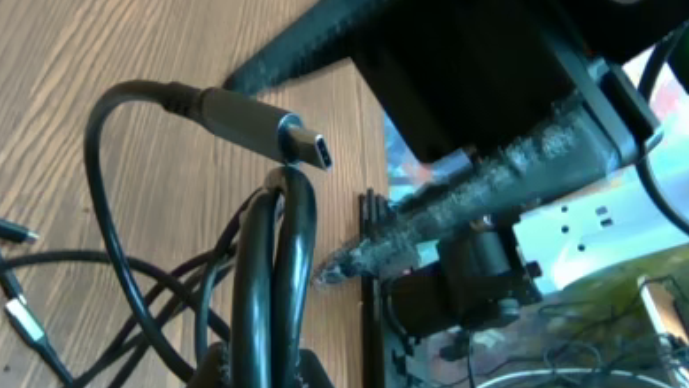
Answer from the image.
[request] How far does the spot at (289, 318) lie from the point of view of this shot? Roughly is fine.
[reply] 83 millimetres
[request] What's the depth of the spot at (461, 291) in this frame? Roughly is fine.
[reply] 511 millimetres
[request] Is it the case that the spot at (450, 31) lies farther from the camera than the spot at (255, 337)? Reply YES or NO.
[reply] YES
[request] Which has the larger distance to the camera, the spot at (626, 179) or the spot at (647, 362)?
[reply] The spot at (647, 362)
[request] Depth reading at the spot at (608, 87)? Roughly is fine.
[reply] 177 millimetres
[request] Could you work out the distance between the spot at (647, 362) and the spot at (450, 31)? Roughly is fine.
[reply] 1497 millimetres
